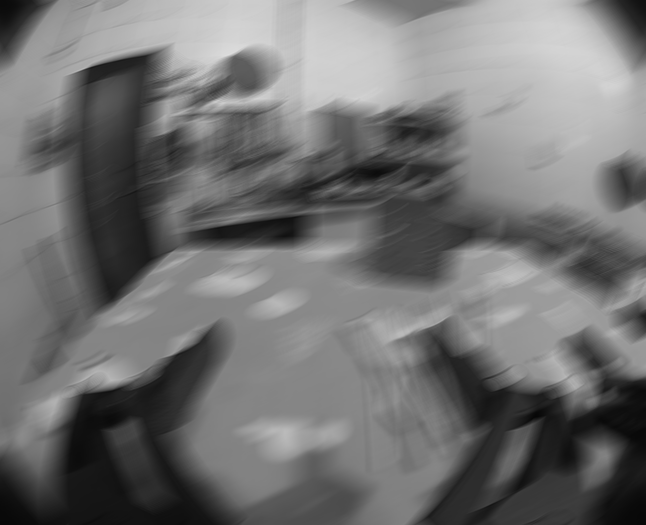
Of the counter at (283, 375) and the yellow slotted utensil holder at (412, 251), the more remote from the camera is the yellow slotted utensil holder.
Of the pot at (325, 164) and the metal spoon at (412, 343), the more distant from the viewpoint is the pot.
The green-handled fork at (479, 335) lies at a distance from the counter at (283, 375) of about 25 cm.
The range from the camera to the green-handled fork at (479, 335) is 27 cm.
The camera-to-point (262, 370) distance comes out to 24 cm.
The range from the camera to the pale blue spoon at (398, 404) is 20 cm.
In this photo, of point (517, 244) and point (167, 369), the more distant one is point (517, 244).
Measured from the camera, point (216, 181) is 140 cm away.
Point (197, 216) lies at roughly 108 cm from the camera.
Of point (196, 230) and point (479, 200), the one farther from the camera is point (479, 200).
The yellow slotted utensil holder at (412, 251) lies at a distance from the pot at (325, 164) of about 113 cm.
